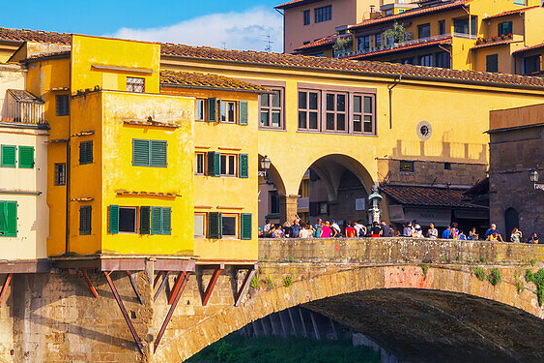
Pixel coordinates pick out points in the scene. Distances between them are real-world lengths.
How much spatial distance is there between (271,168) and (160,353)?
45.8 ft

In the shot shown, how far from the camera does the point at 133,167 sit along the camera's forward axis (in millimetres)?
39386

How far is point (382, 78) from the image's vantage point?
55120 mm

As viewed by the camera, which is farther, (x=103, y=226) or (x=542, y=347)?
(x=542, y=347)

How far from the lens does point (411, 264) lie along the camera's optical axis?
155 ft

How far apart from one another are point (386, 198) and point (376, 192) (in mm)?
735

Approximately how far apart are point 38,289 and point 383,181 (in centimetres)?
2041

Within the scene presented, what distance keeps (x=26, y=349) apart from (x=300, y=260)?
34.0ft

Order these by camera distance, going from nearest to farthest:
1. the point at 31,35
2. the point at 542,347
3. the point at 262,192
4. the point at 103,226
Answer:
1. the point at 103,226
2. the point at 31,35
3. the point at 542,347
4. the point at 262,192

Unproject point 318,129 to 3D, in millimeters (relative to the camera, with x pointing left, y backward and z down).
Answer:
(-1928, -53759, -2176)

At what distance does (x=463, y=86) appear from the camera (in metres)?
58.6

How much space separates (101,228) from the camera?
126ft

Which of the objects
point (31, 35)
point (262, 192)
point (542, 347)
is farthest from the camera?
point (262, 192)

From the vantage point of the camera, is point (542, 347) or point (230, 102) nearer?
point (230, 102)

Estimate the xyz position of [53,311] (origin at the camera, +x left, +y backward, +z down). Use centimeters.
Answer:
(685, -3985, 406)

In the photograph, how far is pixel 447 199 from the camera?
57.0 metres

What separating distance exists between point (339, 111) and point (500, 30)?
26891 mm

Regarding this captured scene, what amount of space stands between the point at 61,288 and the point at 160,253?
335cm

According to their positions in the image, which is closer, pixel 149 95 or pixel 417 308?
pixel 149 95

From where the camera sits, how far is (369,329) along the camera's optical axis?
2230 inches

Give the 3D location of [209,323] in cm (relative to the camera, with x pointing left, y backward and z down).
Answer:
(209, -4254, 473)

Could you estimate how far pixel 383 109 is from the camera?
183 ft

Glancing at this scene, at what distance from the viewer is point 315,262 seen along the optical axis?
45203 mm
